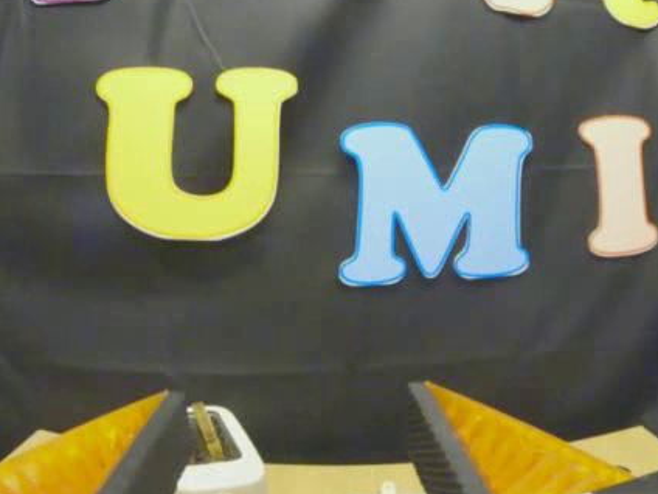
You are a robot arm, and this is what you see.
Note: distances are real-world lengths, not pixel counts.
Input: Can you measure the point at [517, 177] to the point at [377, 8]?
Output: Roughly 42.8 cm.
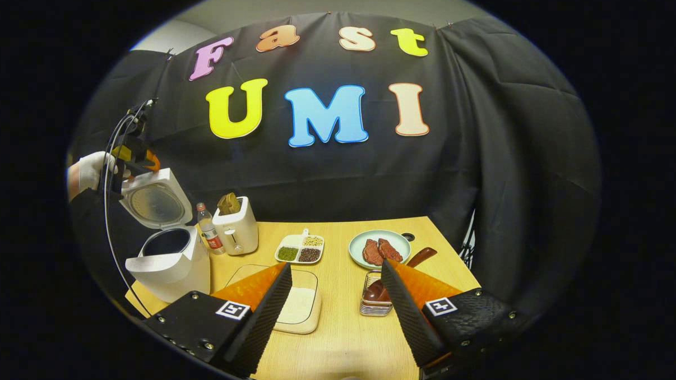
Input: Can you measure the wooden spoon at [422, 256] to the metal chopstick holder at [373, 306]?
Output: Roughly 16.3 cm.
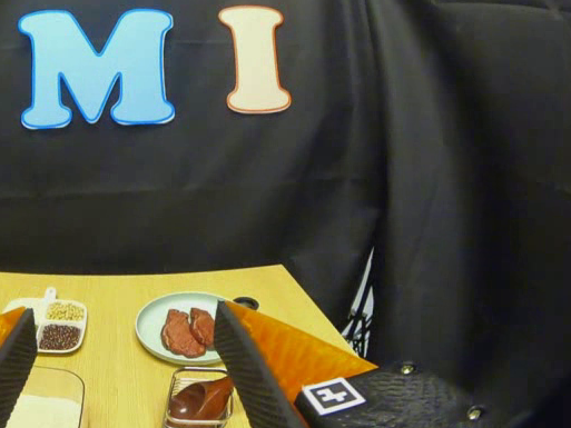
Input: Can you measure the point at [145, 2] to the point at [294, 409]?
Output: Roughly 84.0 cm.
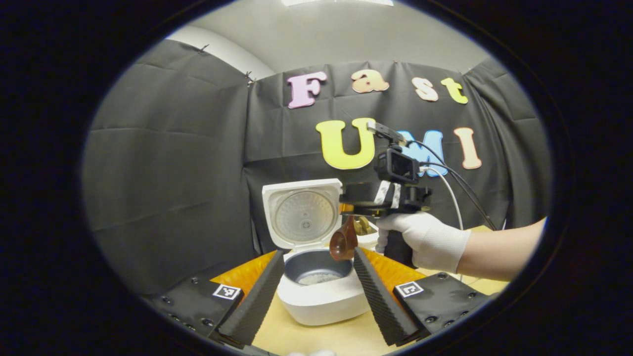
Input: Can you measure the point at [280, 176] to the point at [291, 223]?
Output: Roughly 51.1 cm.
